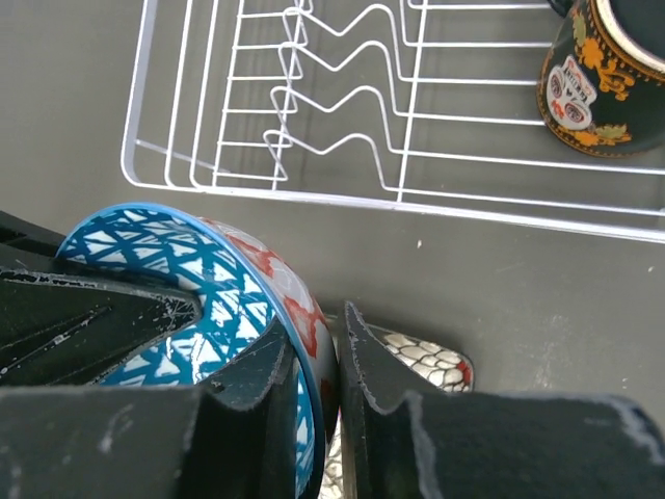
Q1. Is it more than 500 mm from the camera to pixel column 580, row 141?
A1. no

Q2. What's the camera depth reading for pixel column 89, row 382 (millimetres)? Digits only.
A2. 154

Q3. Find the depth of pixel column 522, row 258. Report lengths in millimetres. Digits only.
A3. 322

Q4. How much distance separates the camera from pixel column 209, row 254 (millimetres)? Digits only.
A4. 153

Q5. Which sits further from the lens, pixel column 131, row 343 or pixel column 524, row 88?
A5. pixel column 524, row 88

